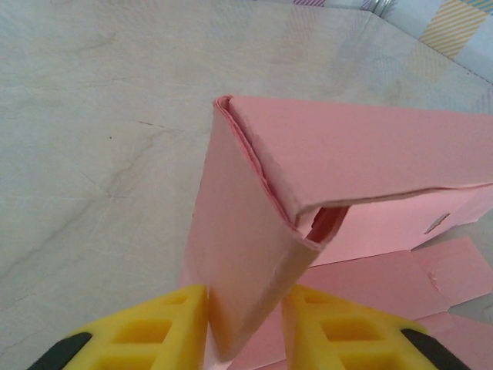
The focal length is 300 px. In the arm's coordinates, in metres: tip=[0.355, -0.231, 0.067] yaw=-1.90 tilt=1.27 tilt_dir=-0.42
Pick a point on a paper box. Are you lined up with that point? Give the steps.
Paper box: pixel (317, 183)
Going straight down, the gripper lands at: (244, 300)
Error right in the image ≈ 0.000 m
Error up in the image ≈ -0.001 m
Image right, in the arm's axes = (cos(yaw), sin(yaw)) = (cos(-1.90), sin(-1.90)) = (-0.323, -0.946)
Image up, in the arm's axes = (-sin(yaw), cos(yaw)) = (0.946, -0.323)
Move = error right * image right + error up * image up = 0.000 * (-0.323, -0.946) + (-0.001) * (0.946, -0.323) = (-0.001, 0.000) m
Target = tip + move = (0.355, -0.231) + (-0.001, 0.000) = (0.354, -0.231) m
Length of the move = sqrt((-0.001)^2 + 0.000^2) = 0.001 m
Lined up (within 0.02 m)? 0.001 < 0.02, so yes
